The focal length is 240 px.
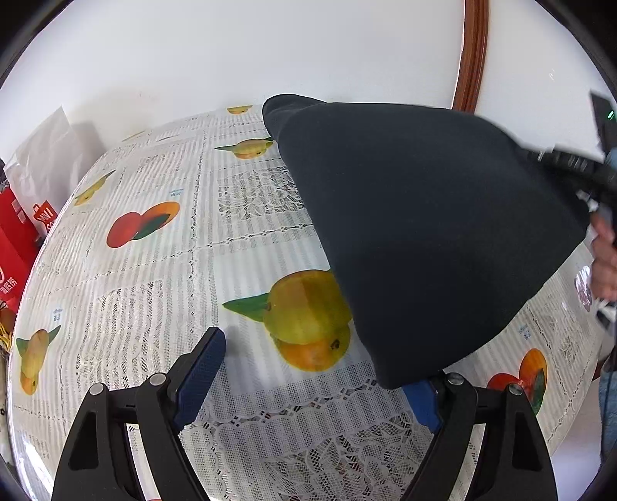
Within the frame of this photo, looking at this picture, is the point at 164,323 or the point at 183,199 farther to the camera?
the point at 183,199

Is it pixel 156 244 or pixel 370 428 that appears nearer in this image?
pixel 370 428

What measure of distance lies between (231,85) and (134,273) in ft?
1.490

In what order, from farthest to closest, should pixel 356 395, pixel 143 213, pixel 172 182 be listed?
pixel 172 182, pixel 143 213, pixel 356 395

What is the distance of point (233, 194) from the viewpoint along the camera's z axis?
0.645 ft

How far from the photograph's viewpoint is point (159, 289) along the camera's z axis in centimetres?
13.3

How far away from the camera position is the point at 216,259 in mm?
150

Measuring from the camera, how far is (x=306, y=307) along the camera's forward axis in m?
0.128

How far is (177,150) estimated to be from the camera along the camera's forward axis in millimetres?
276

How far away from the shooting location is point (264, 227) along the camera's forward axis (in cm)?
17.0

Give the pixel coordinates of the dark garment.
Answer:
(424, 231)

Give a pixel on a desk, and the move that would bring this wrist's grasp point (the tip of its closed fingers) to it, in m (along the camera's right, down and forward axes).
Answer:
(162, 269), offset (-0.098, -0.033, 0.012)

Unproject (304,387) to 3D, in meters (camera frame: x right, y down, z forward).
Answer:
(0.000, 0.056, 0.101)

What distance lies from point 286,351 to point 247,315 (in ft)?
0.099

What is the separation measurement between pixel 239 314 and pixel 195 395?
0.058 meters

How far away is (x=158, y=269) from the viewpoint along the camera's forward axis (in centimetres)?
14.3

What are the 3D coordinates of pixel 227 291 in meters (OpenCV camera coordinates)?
(-0.045, 0.014, 0.135)

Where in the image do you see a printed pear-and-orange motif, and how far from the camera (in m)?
(308, 320), 0.123 m

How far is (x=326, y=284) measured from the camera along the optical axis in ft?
0.454

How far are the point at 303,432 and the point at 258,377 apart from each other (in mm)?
34
